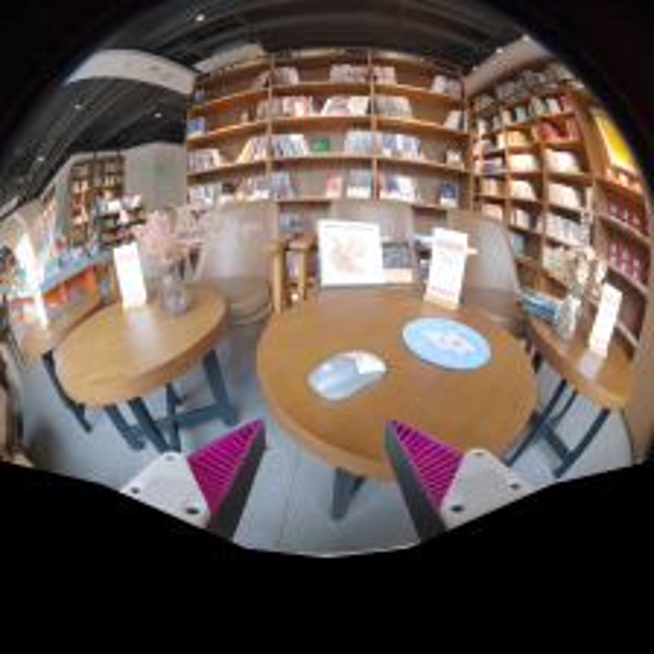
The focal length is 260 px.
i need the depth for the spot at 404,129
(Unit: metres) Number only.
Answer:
1.68
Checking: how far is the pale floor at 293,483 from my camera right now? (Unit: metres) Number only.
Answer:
0.70
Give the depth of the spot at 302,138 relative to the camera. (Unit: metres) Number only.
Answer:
1.69
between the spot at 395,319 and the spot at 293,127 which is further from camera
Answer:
spot at 293,127
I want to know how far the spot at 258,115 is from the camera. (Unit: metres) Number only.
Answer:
1.56
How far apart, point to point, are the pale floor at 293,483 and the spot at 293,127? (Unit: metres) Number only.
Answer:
2.50
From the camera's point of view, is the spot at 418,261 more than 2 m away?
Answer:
No
